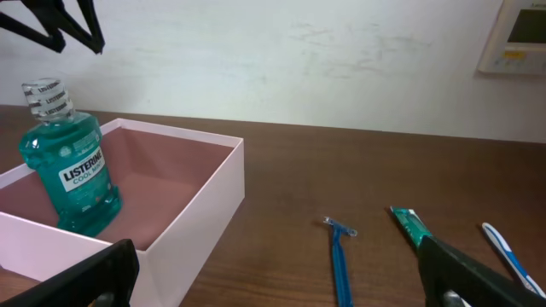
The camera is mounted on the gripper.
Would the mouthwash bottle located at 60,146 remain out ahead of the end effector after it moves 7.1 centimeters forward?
Yes

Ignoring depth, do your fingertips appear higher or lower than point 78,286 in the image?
Higher

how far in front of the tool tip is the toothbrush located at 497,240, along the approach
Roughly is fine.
~18 centimeters

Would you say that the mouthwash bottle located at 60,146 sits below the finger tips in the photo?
No

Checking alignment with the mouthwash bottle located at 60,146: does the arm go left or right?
Left

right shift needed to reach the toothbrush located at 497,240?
Yes

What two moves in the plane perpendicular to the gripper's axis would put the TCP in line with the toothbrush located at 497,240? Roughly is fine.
Right 27 centimeters, down 16 centimeters

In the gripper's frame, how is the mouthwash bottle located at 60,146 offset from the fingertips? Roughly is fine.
Left 20 centimeters, down 3 centimeters, forward 16 centimeters

